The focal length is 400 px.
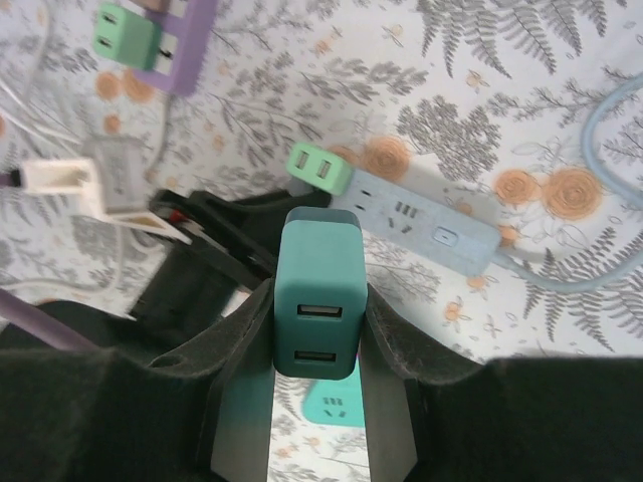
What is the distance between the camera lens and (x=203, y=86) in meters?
0.38

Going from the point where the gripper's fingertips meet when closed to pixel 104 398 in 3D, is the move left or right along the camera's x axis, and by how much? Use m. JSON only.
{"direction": "left", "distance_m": 0.020}

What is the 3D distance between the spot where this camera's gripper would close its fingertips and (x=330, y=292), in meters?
0.04

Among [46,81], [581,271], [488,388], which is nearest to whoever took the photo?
[488,388]

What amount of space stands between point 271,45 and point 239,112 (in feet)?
0.22

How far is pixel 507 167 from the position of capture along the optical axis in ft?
1.03

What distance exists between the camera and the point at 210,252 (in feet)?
0.82

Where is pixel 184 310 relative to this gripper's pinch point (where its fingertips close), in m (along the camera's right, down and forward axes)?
(-0.089, 0.027, 0.107)

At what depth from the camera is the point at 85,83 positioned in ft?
1.37

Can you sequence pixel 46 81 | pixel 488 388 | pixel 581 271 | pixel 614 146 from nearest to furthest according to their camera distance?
1. pixel 488 388
2. pixel 614 146
3. pixel 581 271
4. pixel 46 81

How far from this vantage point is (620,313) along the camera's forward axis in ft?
1.00

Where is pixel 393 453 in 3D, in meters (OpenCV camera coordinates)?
(0.014, 0.043, 0.078)

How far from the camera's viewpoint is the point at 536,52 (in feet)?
0.96

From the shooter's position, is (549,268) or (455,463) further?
(549,268)

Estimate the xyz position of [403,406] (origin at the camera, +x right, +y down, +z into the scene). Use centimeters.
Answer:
(1.4, 2.9, 6.8)

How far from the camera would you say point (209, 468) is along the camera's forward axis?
6.6cm

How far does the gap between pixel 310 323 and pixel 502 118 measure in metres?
0.27

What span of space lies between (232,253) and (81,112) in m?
0.29

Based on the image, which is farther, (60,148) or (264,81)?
(60,148)

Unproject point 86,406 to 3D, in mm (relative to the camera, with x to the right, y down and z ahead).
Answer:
(-22, 15, 36)

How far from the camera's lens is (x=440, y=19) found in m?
0.31

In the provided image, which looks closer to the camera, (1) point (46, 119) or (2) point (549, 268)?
(2) point (549, 268)

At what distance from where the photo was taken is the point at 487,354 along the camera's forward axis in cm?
34.1

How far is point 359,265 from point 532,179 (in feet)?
0.83

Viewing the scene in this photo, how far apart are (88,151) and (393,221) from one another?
21.4 centimetres

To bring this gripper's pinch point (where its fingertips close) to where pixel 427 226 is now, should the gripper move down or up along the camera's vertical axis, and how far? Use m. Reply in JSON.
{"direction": "up", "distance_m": 0.029}

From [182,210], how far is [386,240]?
0.18 meters
